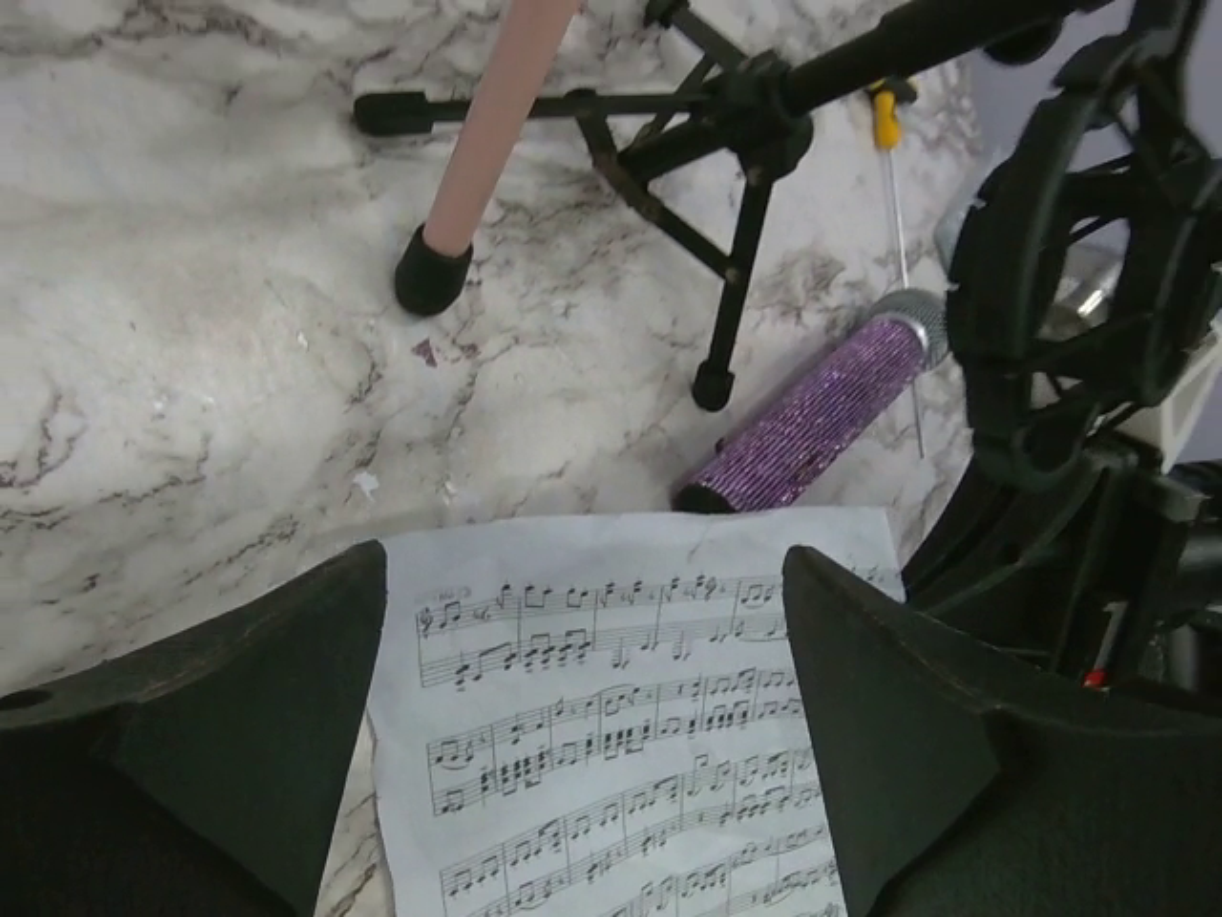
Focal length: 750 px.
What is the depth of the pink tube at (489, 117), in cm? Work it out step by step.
Physical span ≈ 1.3 cm
Opposite edges: (470, 109), (520, 132)
Span in pixels = √((520 − 470)² + (132 − 109)²) = 55 px
Distance from the camera = focal length × physical span / span in pixels = 750 × 1.3 / 55 = 17.7 cm
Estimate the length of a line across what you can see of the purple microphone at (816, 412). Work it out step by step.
Physical span ≈ 3.9 cm
Opposite edges: (793, 388), (848, 446)
Span in pixels = √((848 − 793)² + (446 − 388)²) = 80 px
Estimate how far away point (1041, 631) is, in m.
0.268
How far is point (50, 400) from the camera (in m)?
0.167
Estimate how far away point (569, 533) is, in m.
0.253
